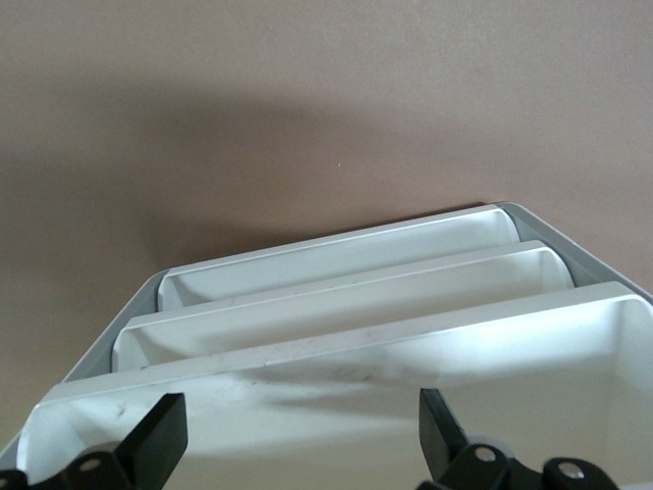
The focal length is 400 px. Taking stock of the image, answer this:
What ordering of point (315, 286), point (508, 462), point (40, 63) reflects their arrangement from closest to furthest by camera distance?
point (508, 462), point (315, 286), point (40, 63)

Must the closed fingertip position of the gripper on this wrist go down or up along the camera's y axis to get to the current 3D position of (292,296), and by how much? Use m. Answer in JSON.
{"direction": "up", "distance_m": 0.036}

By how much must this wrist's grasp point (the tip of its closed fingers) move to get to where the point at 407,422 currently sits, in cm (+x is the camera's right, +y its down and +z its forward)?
(4.4, 1.3, 0.8)

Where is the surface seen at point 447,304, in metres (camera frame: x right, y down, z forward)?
(0.066, 0.031, 0.221)

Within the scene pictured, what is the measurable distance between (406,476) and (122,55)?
0.289 m

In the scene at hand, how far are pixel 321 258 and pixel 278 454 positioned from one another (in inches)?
5.50

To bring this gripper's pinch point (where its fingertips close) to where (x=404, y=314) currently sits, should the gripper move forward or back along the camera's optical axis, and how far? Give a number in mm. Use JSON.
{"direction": "forward", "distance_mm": 59}

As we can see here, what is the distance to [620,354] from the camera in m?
0.157

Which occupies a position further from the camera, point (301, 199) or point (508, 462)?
point (301, 199)

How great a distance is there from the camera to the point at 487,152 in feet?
0.910

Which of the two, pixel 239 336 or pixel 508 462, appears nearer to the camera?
pixel 508 462

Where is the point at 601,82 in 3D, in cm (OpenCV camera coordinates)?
(17.9, -11.0, 25.8)

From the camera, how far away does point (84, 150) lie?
0.883 feet

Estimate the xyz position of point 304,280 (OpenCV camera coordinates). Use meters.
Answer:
(-0.019, 0.023, 0.293)

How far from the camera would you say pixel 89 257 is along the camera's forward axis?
0.305 metres

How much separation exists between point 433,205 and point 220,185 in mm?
155

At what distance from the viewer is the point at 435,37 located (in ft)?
0.804

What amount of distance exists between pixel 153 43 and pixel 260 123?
7.9cm

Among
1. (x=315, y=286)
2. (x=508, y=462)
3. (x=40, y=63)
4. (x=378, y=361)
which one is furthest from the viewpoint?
(x=40, y=63)

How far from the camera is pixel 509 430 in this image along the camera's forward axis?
174 mm

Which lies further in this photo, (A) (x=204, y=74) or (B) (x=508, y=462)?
(A) (x=204, y=74)

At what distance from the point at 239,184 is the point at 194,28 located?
0.329 feet

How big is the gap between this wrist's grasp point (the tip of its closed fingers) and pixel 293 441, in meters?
0.028

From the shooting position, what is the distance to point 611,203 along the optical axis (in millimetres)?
296

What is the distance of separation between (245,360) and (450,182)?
19.7cm

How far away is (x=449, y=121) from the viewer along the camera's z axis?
0.268 m

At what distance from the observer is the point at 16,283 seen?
12.29 inches
